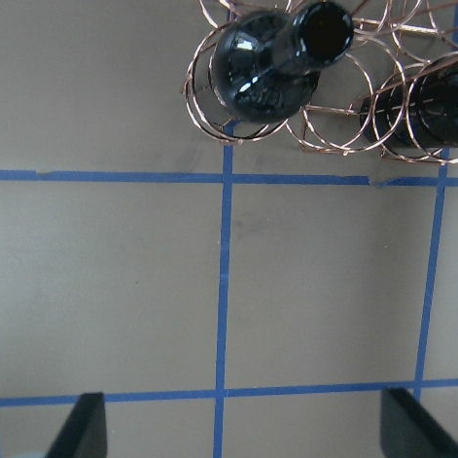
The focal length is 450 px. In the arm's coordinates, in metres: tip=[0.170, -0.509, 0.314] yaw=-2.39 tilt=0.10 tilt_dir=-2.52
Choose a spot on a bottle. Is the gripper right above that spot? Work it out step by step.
Bottle: pixel (269, 55)
Spot straight below the gripper: (188, 258)
Offset right in the image ≈ 0.038 m
Offset up in the image ≈ 0.149 m
Image right, in the arm's axes = (cos(yaw), sin(yaw)) = (cos(-2.39), sin(-2.39)) = (-0.731, -0.683)
Image up, in the arm's axes = (-sin(yaw), cos(yaw)) = (0.683, -0.731)
Move = offset right · image right + offset up · image up = 0.038 · (-0.731, -0.683) + 0.149 · (0.683, -0.731) = (0.074, -0.135) m
Target = tip + move = (0.170, -0.509) + (0.074, -0.135) = (0.244, -0.644) m
Distance to move = √(0.074² + (-0.135)²) = 0.154 m
Lined up (within 0.02 m)? 0.154 ≥ 0.02, so no
